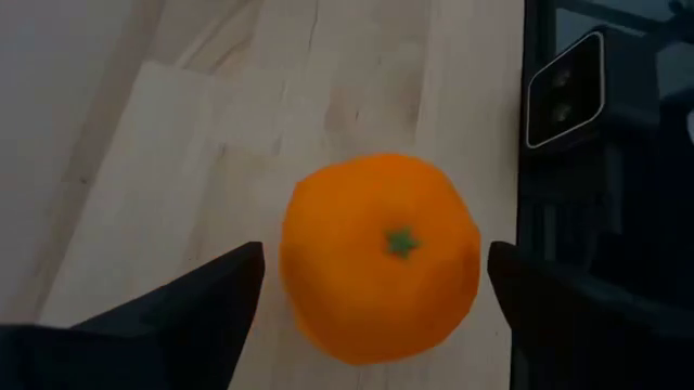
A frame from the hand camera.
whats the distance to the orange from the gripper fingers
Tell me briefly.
0.2 cm, roughly.

